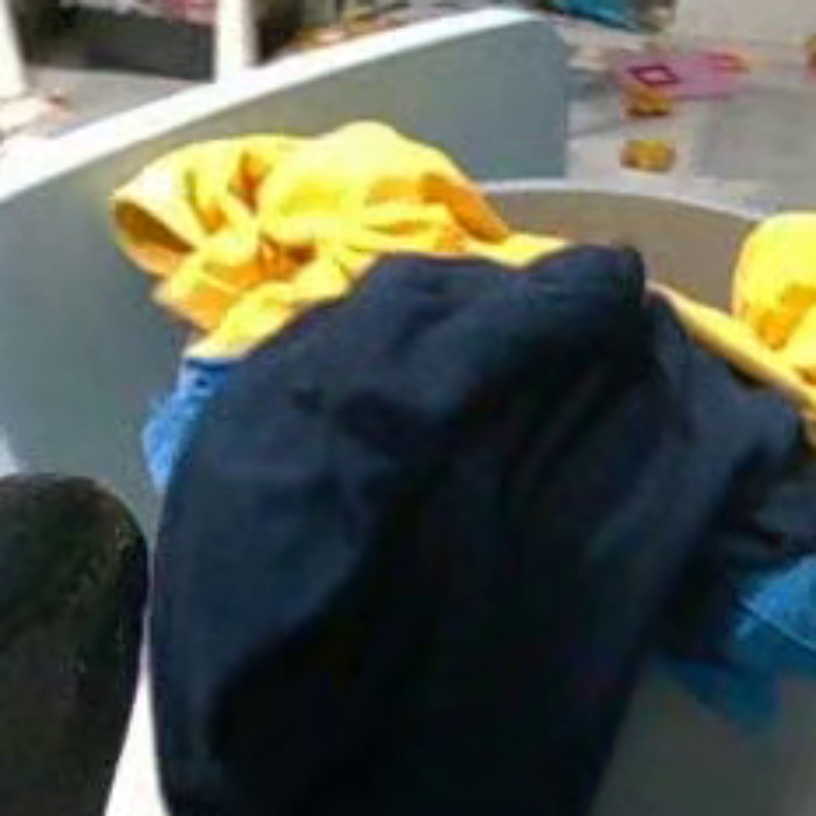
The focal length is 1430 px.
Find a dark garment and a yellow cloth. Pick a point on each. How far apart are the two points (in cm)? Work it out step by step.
Dark garment: pixel (450, 502), depth ~ 37.8 cm
Yellow cloth: pixel (253, 229), depth ~ 53.3 cm
Offset across the image ~ 13.0 cm
Depth offset = 53.3 - 37.8 = 15.5 cm
Straight-line distance = sqrt(offset across the image**2 + depth offset**2) = sqrt(13.0**2 + 15.5**2) = 20.2 cm
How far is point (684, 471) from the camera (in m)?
0.402
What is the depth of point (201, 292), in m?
0.532
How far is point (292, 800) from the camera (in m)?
0.372
